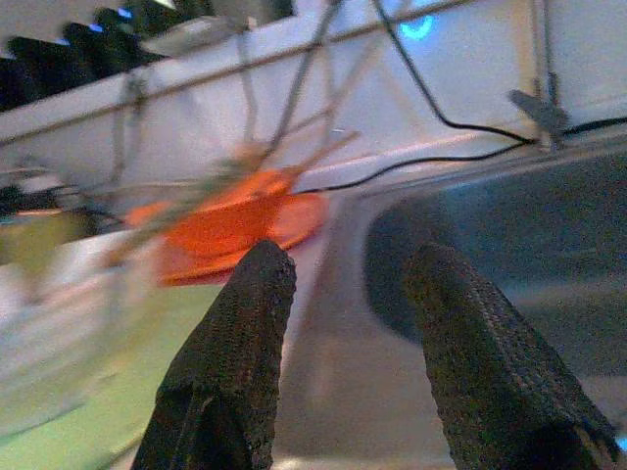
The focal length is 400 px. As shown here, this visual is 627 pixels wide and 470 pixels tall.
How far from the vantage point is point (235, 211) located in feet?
1.160

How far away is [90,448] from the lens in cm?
17.0

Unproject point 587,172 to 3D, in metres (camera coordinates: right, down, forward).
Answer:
(0.305, -0.071, 0.440)

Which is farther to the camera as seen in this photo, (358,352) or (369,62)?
(369,62)

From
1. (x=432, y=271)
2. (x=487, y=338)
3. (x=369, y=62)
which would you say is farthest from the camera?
(x=369, y=62)

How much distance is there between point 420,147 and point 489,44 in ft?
0.494

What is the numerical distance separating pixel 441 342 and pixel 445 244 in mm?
417

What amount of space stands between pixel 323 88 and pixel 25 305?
1.493ft

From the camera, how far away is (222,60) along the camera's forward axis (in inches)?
20.69

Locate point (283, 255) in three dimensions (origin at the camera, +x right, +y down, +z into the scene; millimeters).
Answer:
(-8, 5, 97)

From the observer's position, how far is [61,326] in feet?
0.533

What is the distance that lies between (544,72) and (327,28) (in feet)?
0.859

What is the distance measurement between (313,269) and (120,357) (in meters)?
0.154

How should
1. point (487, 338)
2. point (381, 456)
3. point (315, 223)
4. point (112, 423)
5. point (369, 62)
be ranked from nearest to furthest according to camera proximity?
point (487, 338), point (381, 456), point (112, 423), point (315, 223), point (369, 62)

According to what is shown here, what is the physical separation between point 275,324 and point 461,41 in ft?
1.740

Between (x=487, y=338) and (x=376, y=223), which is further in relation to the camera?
(x=376, y=223)

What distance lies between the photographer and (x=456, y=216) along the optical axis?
0.471m

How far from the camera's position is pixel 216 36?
50.3 centimetres

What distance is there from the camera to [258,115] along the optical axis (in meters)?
0.555

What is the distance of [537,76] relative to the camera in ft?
1.503

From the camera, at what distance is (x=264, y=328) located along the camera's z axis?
0.241 ft

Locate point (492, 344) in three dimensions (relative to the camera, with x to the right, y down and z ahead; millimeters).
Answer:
(28, 18, 64)

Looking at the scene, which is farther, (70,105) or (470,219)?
(70,105)
